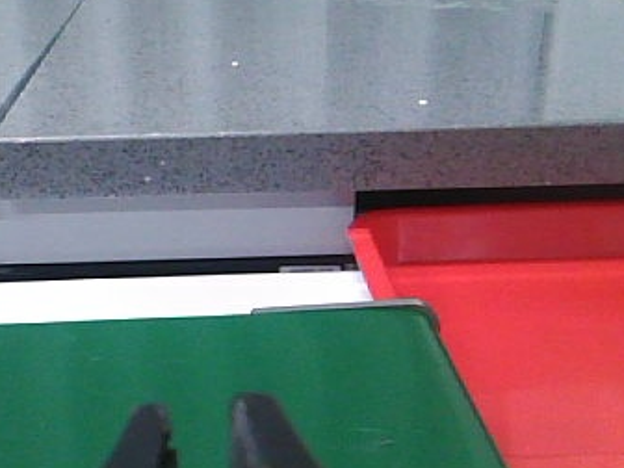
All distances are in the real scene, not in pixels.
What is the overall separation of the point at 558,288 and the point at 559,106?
0.349 ft

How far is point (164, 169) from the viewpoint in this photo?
20.32 inches

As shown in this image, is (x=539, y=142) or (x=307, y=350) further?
(x=539, y=142)

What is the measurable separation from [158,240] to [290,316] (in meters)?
0.20

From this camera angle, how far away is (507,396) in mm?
444

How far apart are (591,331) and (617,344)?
15mm

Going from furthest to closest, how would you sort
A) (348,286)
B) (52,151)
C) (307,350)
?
1. (348,286)
2. (52,151)
3. (307,350)

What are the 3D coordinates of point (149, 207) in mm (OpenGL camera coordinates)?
(-98, 16, -541)

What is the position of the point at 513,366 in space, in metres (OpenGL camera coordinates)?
(0.099, -0.066, -0.468)

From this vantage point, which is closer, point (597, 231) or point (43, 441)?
point (43, 441)

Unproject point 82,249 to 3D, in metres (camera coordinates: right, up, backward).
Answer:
(-0.142, -0.010, -0.552)

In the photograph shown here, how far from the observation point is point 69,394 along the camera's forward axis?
326 millimetres

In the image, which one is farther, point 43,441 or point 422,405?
point 422,405

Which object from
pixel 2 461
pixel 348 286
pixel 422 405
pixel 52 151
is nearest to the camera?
pixel 2 461

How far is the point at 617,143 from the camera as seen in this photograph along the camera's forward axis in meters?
0.53

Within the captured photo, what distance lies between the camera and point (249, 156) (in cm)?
51.7

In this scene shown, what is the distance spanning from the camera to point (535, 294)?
1.750 feet

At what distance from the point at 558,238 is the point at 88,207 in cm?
28.1

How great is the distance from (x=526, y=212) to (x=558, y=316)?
71 millimetres

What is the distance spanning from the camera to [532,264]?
0.56 meters

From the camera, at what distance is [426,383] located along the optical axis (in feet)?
1.11

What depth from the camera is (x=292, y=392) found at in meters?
0.33

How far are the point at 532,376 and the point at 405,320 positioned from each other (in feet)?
0.37
